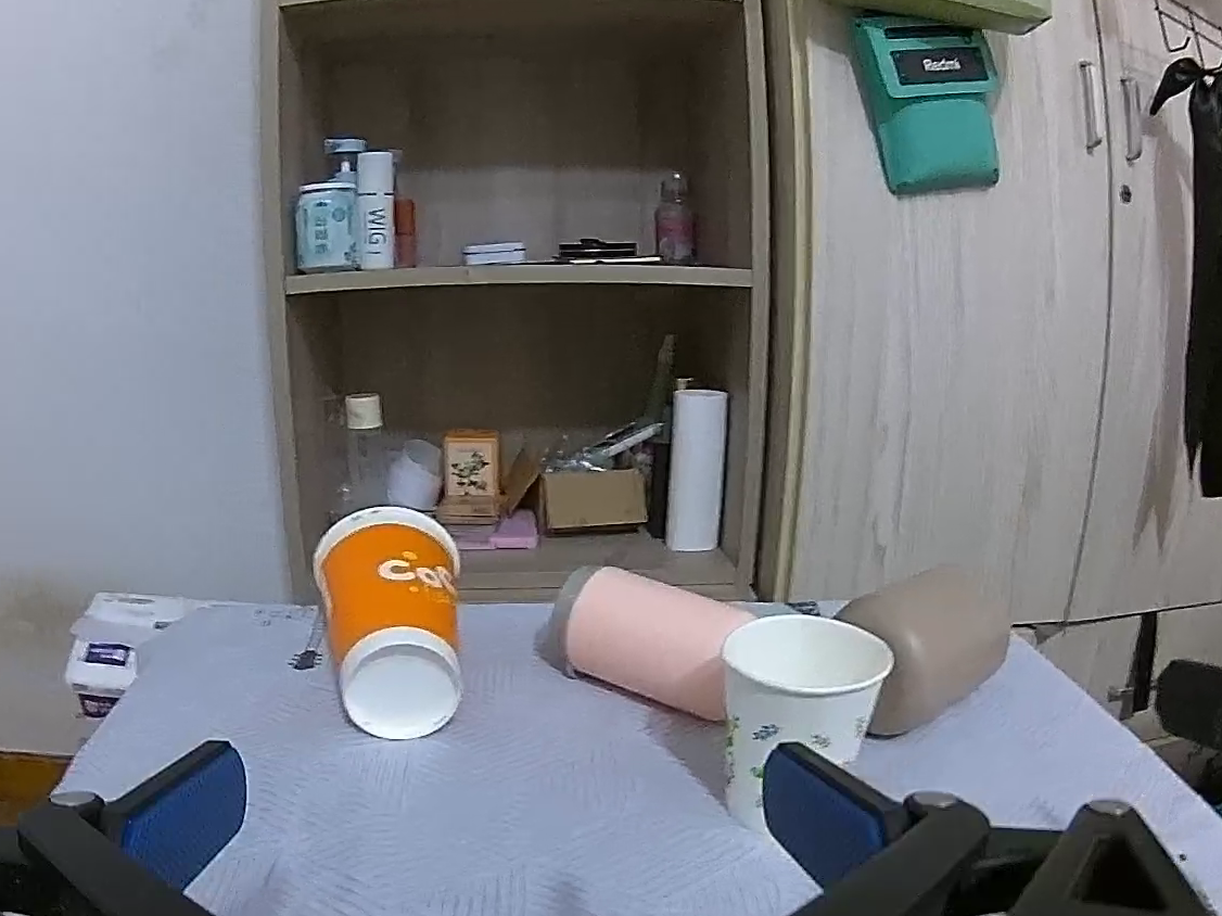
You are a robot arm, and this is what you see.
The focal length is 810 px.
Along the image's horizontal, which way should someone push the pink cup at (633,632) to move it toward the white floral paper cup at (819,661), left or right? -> right
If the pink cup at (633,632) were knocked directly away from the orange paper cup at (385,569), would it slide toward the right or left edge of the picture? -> right
